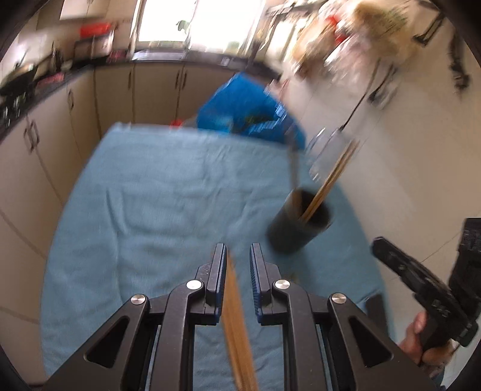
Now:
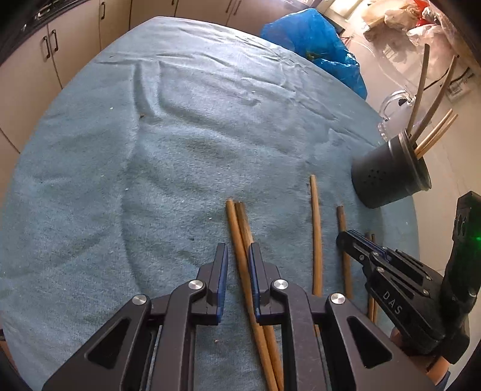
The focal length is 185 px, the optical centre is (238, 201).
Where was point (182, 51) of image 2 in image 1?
[133, 175]
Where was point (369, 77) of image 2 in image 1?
[307, 118]
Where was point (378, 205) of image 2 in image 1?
[292, 251]
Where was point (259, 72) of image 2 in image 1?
[188, 176]
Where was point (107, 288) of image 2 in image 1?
hidden
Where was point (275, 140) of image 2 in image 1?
[196, 233]
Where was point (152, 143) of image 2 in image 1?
[127, 250]
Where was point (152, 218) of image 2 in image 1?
[134, 289]
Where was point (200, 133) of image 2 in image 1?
[151, 239]
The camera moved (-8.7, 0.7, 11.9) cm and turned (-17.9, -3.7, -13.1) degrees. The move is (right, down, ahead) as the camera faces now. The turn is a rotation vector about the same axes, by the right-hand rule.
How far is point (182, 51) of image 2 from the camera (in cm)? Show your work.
Match in image 1: (133, 175)
Lens distortion: too large to triangulate
Depth by eye ≈ 18.7 cm
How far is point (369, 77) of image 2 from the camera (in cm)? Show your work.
Match in image 1: (307, 118)
Lens distortion: too large to triangulate
Depth by eye ≈ 55.4 cm
